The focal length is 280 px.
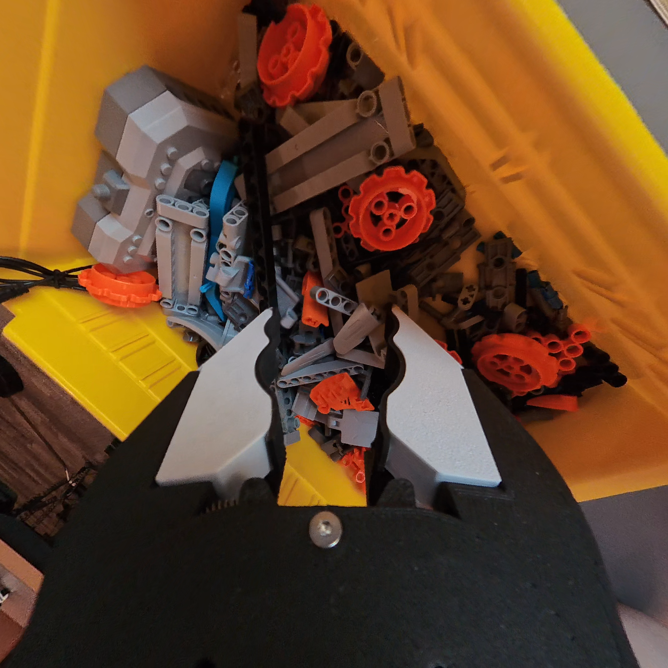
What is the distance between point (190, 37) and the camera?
0.399 feet

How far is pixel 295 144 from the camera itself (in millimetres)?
122

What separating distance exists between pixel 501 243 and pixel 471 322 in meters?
0.04

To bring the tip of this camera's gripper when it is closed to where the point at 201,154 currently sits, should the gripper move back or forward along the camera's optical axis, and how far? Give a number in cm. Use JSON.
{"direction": "back", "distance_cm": 2.1}

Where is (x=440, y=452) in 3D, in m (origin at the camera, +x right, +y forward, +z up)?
(0.025, 0.067, -0.028)

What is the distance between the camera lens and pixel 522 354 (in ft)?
0.46

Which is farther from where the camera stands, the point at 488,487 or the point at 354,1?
the point at 354,1

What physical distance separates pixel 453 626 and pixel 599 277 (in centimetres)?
9.8

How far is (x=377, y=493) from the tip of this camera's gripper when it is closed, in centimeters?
14.5

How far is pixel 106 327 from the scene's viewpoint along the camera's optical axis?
17.0cm

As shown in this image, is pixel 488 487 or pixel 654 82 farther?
pixel 654 82

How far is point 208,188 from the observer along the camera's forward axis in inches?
5.76

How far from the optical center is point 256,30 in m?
0.12

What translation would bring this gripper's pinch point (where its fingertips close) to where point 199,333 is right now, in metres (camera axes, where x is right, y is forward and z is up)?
(-0.081, 0.018, -0.014)

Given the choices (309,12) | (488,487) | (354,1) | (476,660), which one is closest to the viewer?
(476,660)

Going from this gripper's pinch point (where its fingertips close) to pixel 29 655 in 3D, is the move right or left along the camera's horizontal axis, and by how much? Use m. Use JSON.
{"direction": "left", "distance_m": 0.044}

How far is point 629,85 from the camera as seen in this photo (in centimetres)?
10.9

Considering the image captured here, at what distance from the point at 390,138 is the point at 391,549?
0.411ft

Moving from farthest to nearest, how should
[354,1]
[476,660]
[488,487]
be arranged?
[354,1]
[488,487]
[476,660]

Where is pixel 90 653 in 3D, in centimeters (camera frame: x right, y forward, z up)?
(-3.3, 3.8, -4.3)

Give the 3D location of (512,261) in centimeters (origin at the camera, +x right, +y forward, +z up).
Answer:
(9.0, 14.1, 3.6)

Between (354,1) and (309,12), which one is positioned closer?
(354,1)

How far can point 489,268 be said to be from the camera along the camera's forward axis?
0.14 meters

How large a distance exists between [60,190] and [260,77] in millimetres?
110

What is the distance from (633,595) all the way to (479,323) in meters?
0.26

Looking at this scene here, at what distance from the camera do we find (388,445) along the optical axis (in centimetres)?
7.1

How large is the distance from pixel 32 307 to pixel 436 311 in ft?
0.73
